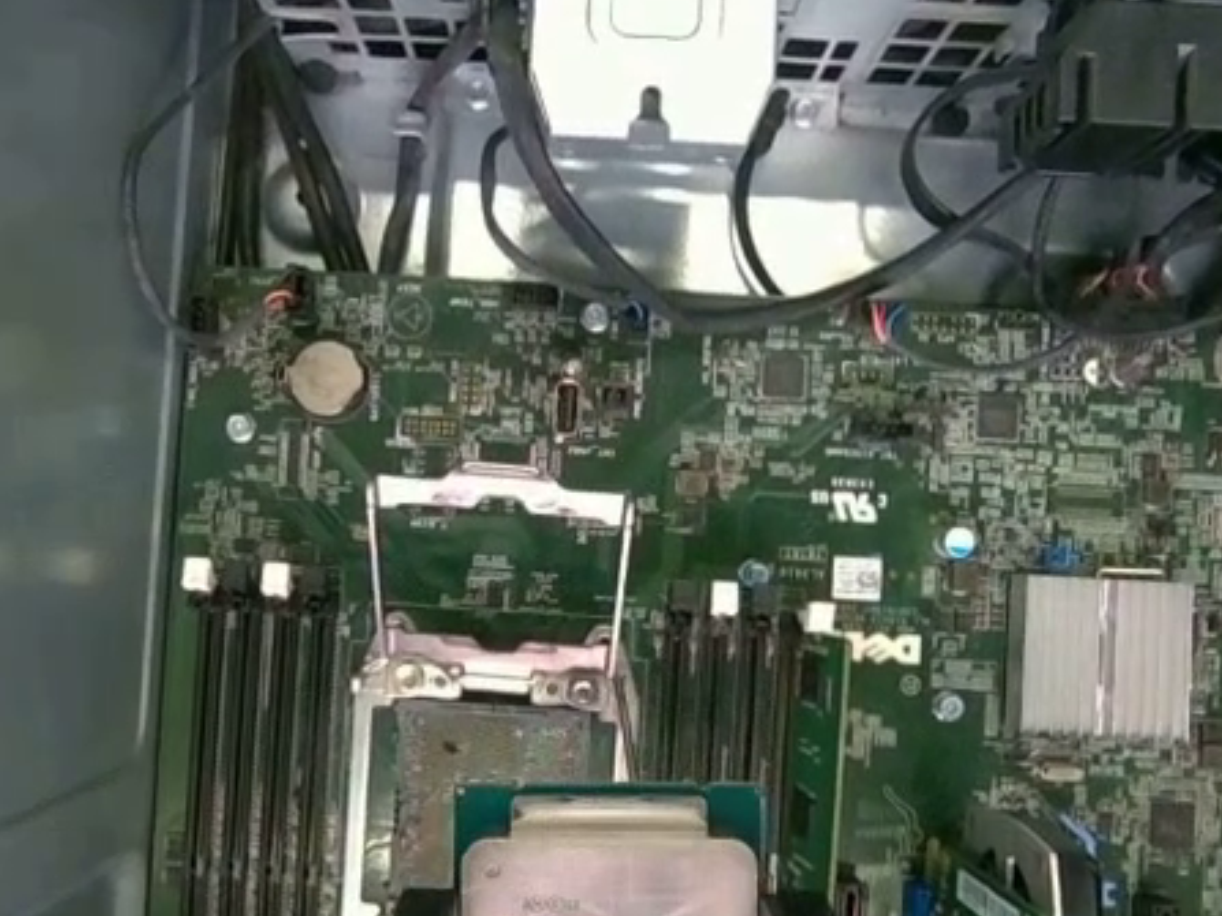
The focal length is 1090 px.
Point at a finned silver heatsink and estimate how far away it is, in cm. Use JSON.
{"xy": [1100, 660], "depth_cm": 27.7}
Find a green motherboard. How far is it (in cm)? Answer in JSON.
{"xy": [840, 501], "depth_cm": 29.1}
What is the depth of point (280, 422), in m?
0.295
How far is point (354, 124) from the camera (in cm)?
31.5
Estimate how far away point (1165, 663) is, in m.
0.276
